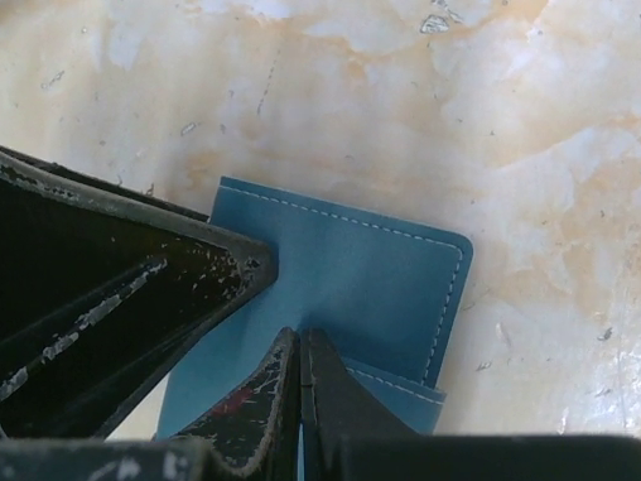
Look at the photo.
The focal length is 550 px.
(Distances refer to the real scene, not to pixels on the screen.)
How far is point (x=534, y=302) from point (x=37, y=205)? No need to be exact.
About 5 in, straight-line.
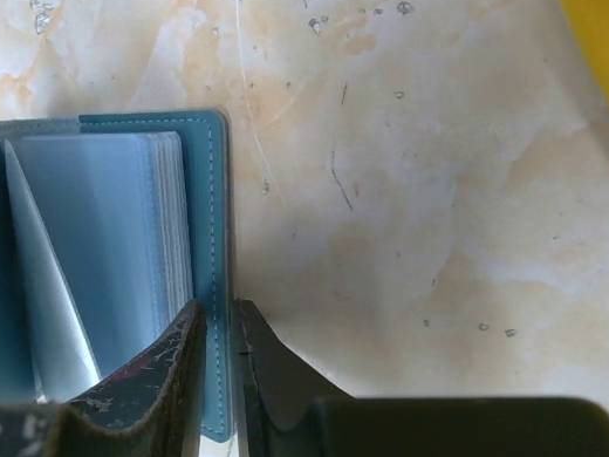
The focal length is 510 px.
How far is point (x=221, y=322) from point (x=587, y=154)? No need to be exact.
About 4 in, straight-line.
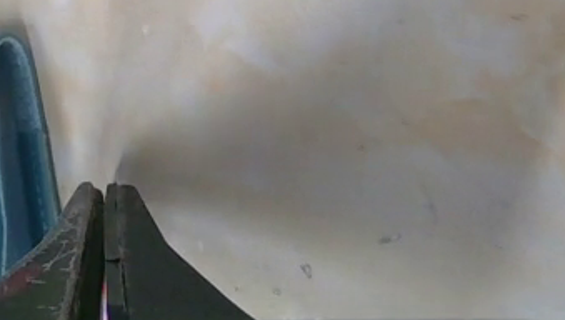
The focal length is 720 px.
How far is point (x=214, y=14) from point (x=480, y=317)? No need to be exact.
About 3 in, straight-line.
